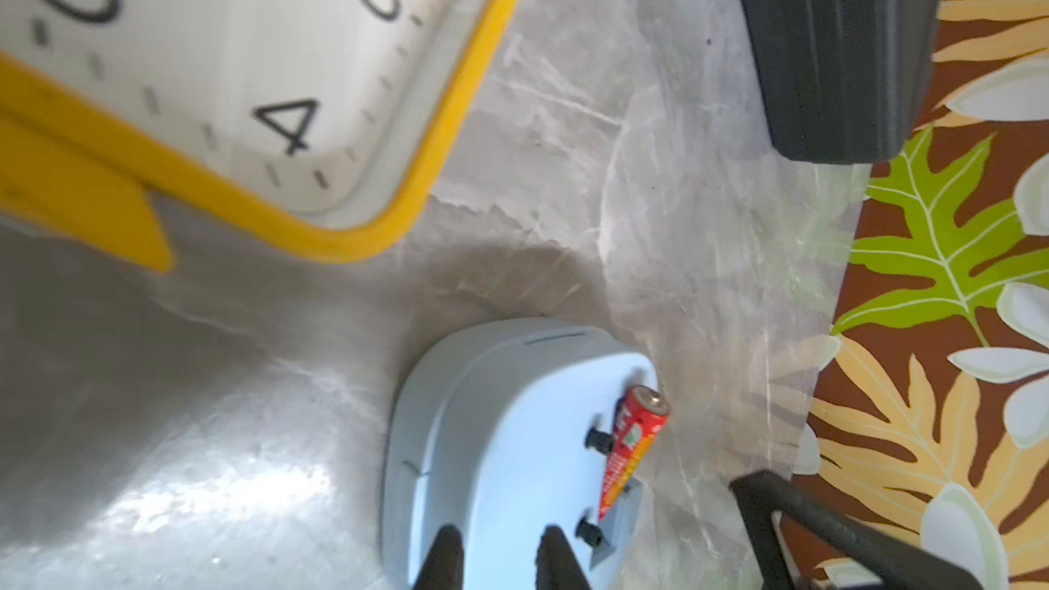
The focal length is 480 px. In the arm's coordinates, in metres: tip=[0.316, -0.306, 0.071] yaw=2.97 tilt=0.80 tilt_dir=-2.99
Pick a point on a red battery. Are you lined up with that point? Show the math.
Red battery: at (629, 450)
Going straight down, the gripper lands at: (358, 444)
Offset right in the image ≈ 0.069 m
Offset up in the image ≈ -0.011 m
Image right, in the arm's axes = (cos(yaw), sin(yaw)) = (cos(2.97), sin(2.97)) = (-0.985, 0.171)
Image up, in the arm's axes = (-sin(yaw), cos(yaw)) = (-0.171, -0.985)
Move = offset right × image right + offset up × image up = 0.069 × (-0.985, 0.171) + (-0.011) × (-0.171, -0.985) = (-0.066, 0.023) m
Goal = tip + move = (0.316, -0.306) + (-0.066, 0.023) = (0.250, -0.283) m
Distance to move = √((-0.066)² + 0.023²) = 0.070 m
Lined up (within 0.02 m)? 0.070 ≥ 0.02, so no
